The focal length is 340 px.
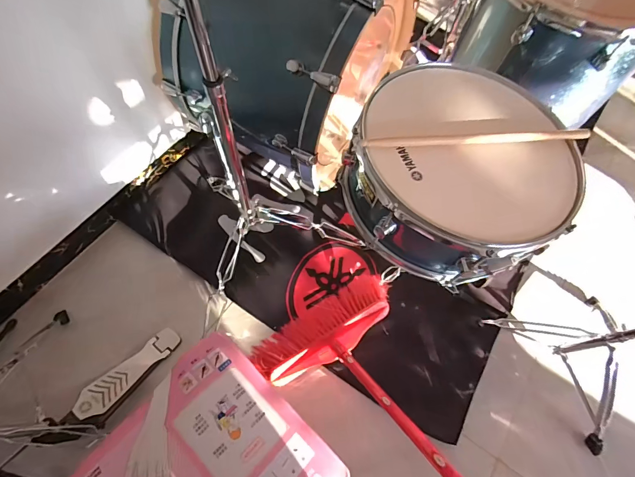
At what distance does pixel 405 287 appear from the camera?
1.00m

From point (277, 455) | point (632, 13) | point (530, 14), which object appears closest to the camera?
point (277, 455)

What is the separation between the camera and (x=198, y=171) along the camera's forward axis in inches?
45.40

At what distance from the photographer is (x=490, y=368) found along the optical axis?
37.09 inches

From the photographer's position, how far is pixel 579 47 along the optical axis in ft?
2.18

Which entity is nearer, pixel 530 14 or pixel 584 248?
pixel 530 14

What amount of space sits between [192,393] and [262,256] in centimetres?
51.7

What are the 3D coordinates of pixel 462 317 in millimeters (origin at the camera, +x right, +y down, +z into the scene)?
(414, 225, 986)

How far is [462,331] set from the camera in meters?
0.98

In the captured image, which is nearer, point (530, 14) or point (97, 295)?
point (530, 14)

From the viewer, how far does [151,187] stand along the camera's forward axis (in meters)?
1.11

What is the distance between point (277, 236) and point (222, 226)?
16.9 centimetres

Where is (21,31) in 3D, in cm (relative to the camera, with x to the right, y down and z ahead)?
(-58.1, -40.6, 67.8)

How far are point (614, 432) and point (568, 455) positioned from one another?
13.0cm

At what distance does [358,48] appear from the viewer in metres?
1.19

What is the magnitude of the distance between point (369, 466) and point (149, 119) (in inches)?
43.47

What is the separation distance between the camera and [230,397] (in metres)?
0.58

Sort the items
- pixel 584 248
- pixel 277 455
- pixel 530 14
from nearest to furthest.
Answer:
1. pixel 277 455
2. pixel 530 14
3. pixel 584 248

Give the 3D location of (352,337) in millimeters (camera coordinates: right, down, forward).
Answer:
(78, 219, 762)

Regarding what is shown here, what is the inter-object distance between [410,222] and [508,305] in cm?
71.2

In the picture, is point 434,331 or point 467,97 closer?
point 467,97

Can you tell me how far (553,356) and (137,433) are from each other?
3.307ft

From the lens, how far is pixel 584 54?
0.67 m
